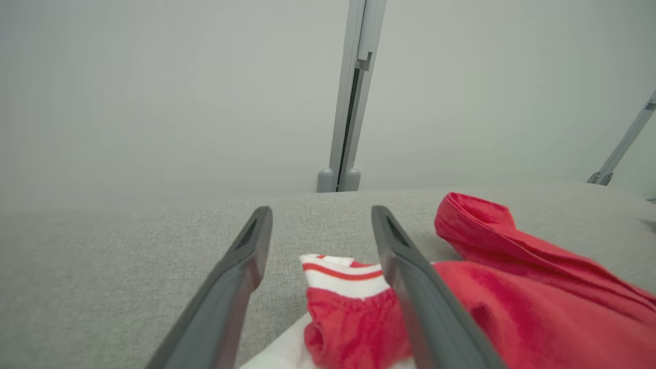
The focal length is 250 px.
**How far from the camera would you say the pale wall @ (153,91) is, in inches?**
The pale wall @ (153,91) sits about 17.9 inches away.

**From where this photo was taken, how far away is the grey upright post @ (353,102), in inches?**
The camera is 22.7 inches from the grey upright post @ (353,102).

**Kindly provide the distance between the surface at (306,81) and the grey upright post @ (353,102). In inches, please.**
About 4.8 inches, straight-line.

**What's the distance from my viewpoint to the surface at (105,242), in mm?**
I'd estimate 206 millimeters.

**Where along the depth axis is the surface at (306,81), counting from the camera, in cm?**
It's 51.2 centimeters away.

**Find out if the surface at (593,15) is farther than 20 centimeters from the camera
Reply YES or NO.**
YES

